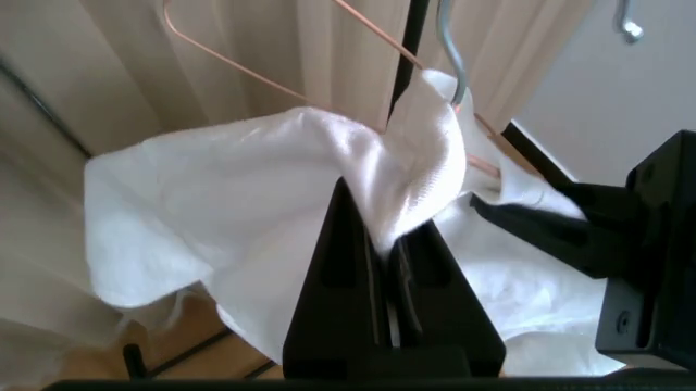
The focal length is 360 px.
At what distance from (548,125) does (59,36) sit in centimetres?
157.4

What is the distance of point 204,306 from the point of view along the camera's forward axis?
1.250 m

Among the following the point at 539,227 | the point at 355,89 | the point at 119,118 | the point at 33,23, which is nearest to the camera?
the point at 539,227

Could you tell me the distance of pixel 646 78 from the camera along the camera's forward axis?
106.9 cm

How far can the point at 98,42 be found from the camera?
50.2 cm

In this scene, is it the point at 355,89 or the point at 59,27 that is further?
the point at 355,89

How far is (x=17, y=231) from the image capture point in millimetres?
639

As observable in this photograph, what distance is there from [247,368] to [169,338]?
11.56 inches

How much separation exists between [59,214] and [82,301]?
0.358 metres

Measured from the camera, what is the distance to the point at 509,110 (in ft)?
4.760

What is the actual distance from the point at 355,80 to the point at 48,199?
0.689 metres

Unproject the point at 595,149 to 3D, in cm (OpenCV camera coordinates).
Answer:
(95.2, -17.3, 133.7)

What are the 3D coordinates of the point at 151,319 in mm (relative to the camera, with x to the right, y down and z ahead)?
(-622, 402, 1120)

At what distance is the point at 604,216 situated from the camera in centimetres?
17.7

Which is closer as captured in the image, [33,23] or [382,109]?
[33,23]

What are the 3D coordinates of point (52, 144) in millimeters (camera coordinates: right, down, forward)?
(-474, -80, 564)

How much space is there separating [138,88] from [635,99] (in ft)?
4.584

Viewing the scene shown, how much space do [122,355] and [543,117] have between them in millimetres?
1795

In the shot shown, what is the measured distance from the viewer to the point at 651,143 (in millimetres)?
1163

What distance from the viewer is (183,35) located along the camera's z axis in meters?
0.564

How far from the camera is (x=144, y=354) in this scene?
3.819ft

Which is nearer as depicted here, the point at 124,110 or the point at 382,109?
the point at 124,110

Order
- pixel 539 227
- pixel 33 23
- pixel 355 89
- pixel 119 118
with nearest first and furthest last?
pixel 539 227 < pixel 33 23 < pixel 119 118 < pixel 355 89
